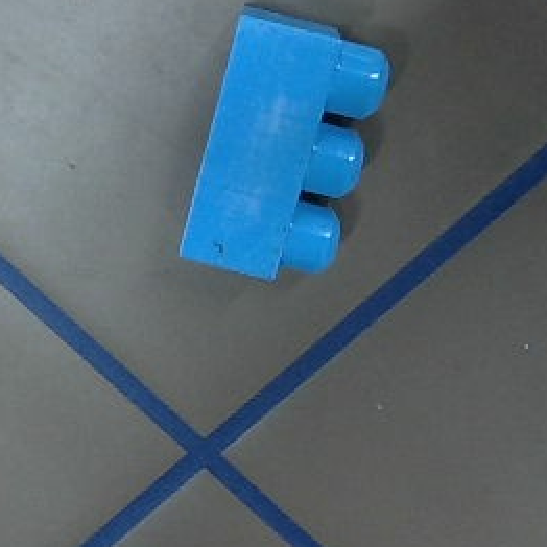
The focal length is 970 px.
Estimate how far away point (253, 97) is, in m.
0.345
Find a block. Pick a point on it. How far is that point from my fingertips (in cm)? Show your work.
Where the fingertips would meet: pixel (274, 507), depth ≈ 16.0 cm
Block: pixel (280, 155), depth ≈ 35.0 cm
Forward = object depth - fingertip depth = 35.0 - 16.0 = 19.0 cm
Right of the fingertips ≈ 1.7 cm
Down from the fingertips ≈ -5.9 cm
Distance = sqrt(forward^2 + right^2 + down^2) = sqrt(19.0^2 + 1.7^2 + (-5.9)^2) = 20.0 cm
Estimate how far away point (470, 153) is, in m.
0.375
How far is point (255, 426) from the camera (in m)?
0.414
